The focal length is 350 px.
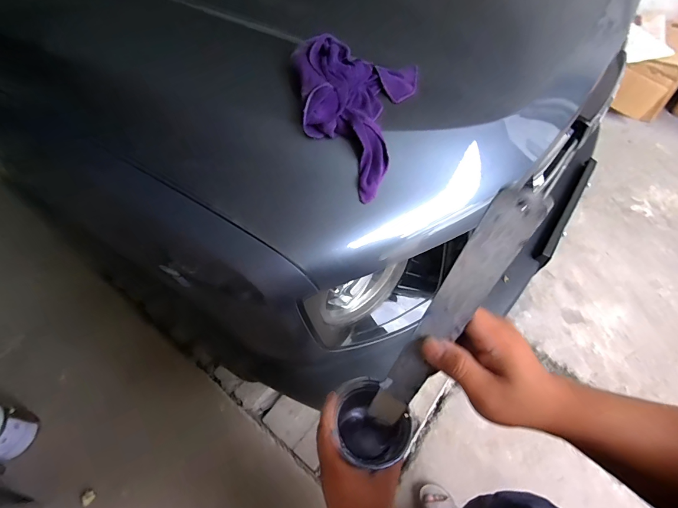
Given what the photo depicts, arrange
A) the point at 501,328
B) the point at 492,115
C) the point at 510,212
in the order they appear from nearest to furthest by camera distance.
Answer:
the point at 510,212, the point at 501,328, the point at 492,115

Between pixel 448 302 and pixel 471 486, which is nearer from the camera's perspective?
pixel 448 302

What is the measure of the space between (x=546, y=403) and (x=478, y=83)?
5.380 feet

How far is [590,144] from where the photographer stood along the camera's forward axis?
44.80 inches

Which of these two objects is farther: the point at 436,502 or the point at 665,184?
the point at 665,184

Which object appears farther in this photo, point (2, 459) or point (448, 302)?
point (2, 459)

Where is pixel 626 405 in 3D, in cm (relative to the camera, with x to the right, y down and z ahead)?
(23.3, 12.2, 27.9)

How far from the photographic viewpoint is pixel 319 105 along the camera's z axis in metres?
0.470

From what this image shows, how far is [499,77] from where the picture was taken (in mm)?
1466

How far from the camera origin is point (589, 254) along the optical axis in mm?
1613

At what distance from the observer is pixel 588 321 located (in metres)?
1.416

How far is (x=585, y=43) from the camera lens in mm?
1107

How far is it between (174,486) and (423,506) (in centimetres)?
84.3

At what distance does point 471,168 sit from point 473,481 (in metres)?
1.033

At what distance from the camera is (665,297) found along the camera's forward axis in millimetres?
1451

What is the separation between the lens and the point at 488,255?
0.758 ft

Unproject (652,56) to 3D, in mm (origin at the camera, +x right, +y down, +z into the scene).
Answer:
(1769, -1115, 1954)

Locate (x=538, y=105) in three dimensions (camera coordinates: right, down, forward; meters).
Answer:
(0.773, -0.573, 1.350)

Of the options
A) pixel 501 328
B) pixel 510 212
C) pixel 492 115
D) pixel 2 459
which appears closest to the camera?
pixel 510 212

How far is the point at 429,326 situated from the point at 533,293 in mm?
1448

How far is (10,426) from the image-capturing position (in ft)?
4.091

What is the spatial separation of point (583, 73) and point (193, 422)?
72.79 inches

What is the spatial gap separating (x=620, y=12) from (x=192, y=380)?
1.870 metres
